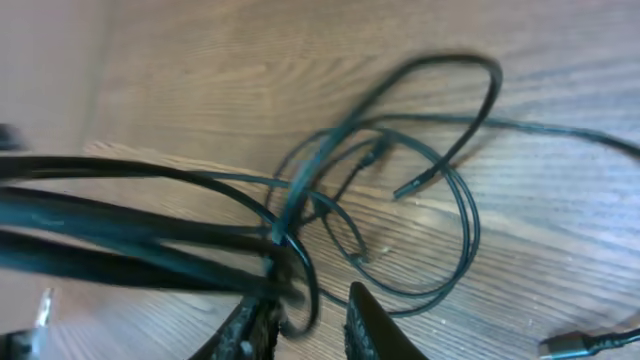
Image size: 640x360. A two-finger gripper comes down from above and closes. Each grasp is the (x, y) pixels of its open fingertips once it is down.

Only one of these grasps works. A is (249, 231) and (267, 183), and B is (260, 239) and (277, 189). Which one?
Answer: A

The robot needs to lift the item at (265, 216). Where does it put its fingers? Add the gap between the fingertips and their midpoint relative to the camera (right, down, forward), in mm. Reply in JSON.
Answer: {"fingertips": [[243, 213], [254, 186]], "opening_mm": 33, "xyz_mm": [-75, 24, 358]}

